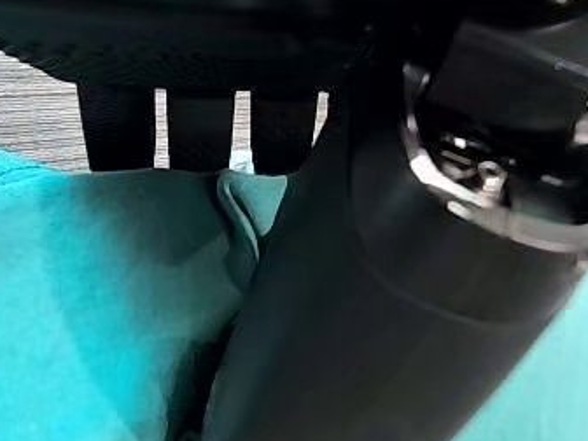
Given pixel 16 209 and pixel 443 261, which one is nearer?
pixel 443 261

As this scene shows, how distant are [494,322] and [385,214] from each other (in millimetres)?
20

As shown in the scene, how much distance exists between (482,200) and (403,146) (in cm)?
1.1

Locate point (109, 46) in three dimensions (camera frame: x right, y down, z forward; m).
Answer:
(-0.024, -0.023, 0.067)

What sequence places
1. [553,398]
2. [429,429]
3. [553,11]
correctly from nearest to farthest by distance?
[553,11] → [429,429] → [553,398]

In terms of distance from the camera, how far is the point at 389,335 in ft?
0.236

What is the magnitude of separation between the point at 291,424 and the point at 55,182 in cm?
6.1

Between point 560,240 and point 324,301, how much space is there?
3.0 cm

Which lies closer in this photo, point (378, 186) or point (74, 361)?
point (378, 186)

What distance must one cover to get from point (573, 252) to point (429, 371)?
0.079ft

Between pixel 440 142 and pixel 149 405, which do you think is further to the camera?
pixel 149 405

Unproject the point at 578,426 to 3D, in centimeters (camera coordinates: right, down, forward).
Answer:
(6.1, 4.4, 12.4)

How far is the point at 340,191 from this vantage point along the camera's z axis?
0.230 feet

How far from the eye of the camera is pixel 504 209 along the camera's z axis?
65mm

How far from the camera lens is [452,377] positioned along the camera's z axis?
7.6 centimetres

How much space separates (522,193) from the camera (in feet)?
0.223

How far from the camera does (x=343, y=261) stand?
70 millimetres

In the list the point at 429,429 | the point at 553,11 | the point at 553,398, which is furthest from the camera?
the point at 553,398

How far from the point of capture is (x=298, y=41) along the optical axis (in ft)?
0.213

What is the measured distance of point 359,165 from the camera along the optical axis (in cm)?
6.8

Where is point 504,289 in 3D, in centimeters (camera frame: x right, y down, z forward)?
(2.5, 0.8, 6.7)

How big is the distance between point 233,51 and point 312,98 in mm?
36

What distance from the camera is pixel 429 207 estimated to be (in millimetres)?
63
